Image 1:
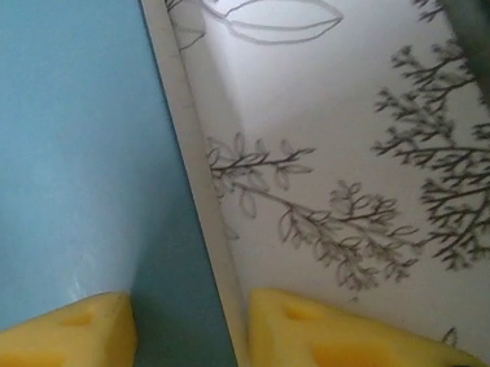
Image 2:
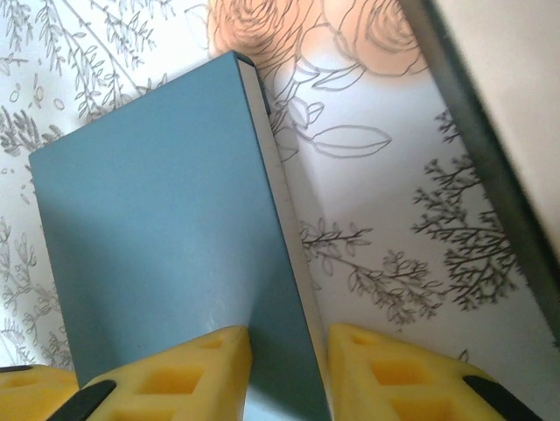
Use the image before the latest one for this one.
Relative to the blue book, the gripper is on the right.
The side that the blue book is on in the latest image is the left.
